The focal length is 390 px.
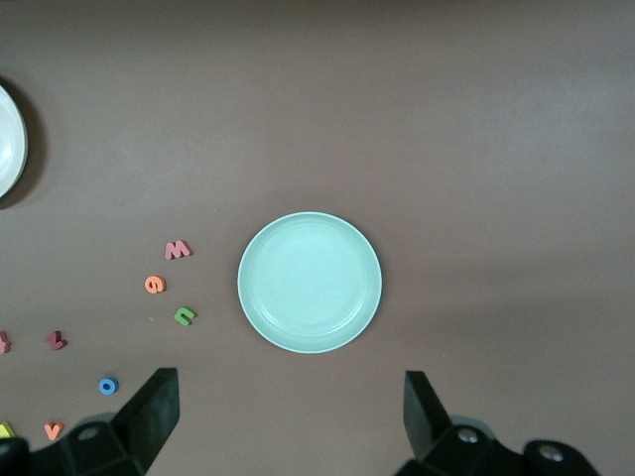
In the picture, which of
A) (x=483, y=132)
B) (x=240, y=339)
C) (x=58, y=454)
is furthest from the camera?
(x=240, y=339)

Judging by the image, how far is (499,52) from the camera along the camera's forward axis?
51.5 centimetres

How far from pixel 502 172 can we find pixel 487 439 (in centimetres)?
49.8

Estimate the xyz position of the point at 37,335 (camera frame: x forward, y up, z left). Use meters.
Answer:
(0.573, -0.145, 0.426)

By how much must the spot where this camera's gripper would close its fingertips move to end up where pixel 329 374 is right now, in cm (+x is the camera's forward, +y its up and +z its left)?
(40.4, -14.0, -2.6)

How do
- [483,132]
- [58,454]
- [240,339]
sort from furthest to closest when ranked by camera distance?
[240,339]
[483,132]
[58,454]

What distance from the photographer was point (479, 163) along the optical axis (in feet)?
1.740

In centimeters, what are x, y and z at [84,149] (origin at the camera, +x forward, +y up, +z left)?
(54.1, 12.9, 33.4)

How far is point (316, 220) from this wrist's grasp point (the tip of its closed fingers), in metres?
0.375

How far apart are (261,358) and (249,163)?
0.936 ft

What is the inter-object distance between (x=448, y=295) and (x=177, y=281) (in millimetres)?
394

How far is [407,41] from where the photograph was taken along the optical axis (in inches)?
20.31

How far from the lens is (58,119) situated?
0.538 m

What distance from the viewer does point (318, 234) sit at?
54.0cm

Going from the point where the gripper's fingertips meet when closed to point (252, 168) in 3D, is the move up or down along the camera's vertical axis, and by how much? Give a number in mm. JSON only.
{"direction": "up", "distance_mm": 160}

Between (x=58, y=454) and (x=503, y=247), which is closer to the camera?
(x=58, y=454)

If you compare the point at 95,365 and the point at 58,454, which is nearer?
the point at 58,454

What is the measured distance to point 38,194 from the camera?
0.550m

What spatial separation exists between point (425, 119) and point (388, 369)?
1.185 ft

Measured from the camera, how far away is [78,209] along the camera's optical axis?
55.1 centimetres

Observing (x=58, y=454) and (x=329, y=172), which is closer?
(x=58, y=454)

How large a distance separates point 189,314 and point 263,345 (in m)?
0.118

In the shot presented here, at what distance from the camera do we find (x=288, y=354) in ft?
1.858

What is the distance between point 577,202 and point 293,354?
459 millimetres

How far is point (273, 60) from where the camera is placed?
523mm

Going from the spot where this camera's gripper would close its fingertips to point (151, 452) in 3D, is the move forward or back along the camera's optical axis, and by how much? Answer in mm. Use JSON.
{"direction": "back", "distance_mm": 38}

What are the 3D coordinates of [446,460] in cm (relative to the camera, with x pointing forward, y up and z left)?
(9.4, -5.5, -3.1)
